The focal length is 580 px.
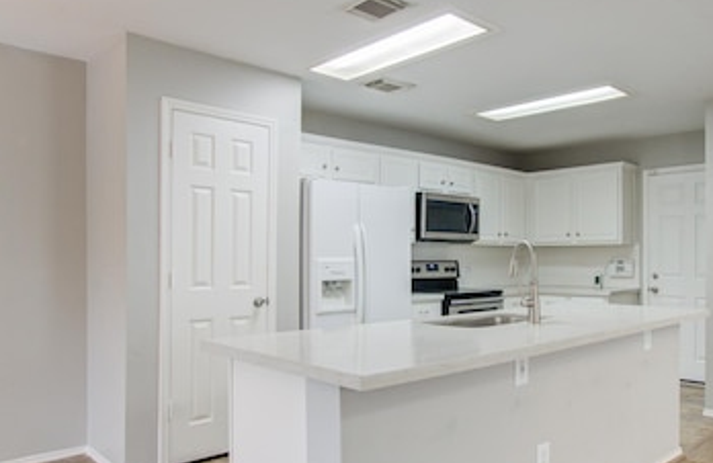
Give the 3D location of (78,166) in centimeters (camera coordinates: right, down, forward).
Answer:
(-163, -37, 381)

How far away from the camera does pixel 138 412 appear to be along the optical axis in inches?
130

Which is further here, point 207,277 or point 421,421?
point 207,277

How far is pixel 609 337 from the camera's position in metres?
2.30

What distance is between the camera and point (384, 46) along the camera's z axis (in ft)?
11.2

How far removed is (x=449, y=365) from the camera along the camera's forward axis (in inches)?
66.8

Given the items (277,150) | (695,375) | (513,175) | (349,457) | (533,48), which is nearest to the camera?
(349,457)

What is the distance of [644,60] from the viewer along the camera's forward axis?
336cm

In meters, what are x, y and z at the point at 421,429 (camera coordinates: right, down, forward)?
(0.21, 0.63, 1.81)

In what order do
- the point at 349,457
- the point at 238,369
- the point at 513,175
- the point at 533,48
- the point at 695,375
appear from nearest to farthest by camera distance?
the point at 349,457
the point at 238,369
the point at 533,48
the point at 695,375
the point at 513,175

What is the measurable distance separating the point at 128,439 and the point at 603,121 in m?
4.30

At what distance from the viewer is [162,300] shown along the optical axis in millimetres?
3392

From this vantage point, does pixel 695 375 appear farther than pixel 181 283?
Yes

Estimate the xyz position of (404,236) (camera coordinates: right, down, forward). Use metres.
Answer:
(0.39, 0.05, 4.43)

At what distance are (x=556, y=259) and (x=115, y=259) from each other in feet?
14.9

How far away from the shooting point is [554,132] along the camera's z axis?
5.43 m

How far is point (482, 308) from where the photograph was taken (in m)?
5.30

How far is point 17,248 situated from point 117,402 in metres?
1.06

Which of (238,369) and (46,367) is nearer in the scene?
(238,369)

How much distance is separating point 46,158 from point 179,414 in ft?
5.50

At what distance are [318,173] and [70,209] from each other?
1.61m

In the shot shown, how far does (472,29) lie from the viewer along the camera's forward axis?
10.0 ft

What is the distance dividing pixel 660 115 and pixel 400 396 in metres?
4.05
